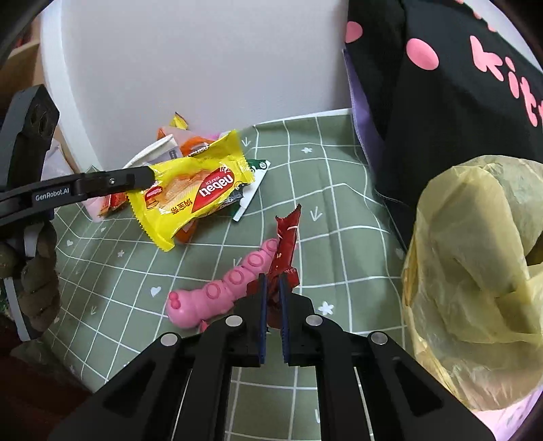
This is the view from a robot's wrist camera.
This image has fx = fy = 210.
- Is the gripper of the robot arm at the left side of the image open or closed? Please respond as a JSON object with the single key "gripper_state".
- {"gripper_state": "closed"}
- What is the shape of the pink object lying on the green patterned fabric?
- Elongated, with rounded, bumpy segments
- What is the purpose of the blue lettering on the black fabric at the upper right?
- The lettering on the black fabric is pink rather than blue, and its purpose cannot be determined from the photo.
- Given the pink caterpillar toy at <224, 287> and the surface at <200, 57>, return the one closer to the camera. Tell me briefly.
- The pink caterpillar toy at <224, 287>.
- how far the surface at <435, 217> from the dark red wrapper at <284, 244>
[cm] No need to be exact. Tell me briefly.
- roughly 13 centimeters
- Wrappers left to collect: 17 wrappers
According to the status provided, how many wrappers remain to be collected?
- There are 17 wrappers left to collect.
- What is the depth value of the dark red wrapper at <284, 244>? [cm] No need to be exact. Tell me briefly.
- Close to 17 centimeters.
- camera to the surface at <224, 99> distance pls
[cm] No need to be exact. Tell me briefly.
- Estimated at 28 centimeters.
